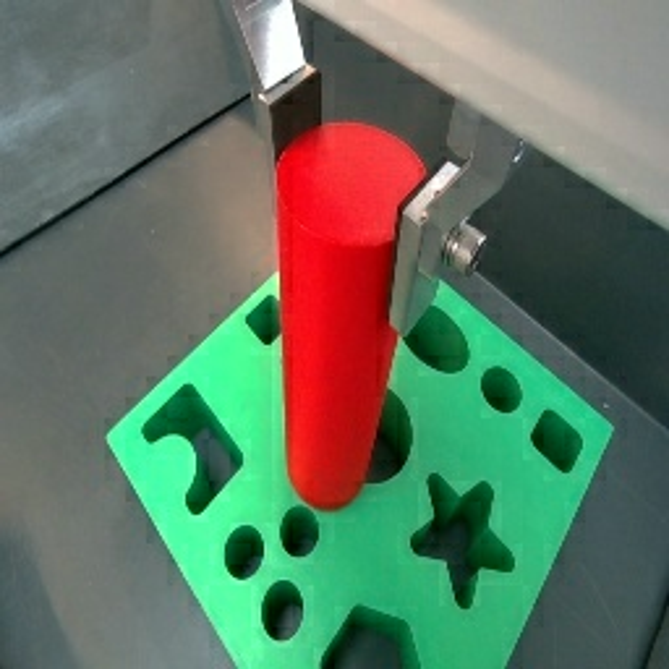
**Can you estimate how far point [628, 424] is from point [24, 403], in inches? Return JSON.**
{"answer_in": 18.8}

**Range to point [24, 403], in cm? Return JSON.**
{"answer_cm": 32.4}

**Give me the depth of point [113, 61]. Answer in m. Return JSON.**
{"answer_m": 0.439}

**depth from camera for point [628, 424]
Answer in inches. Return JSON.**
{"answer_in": 12.3}

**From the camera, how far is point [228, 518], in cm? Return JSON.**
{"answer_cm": 23.4}

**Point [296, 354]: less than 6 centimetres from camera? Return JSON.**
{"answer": false}

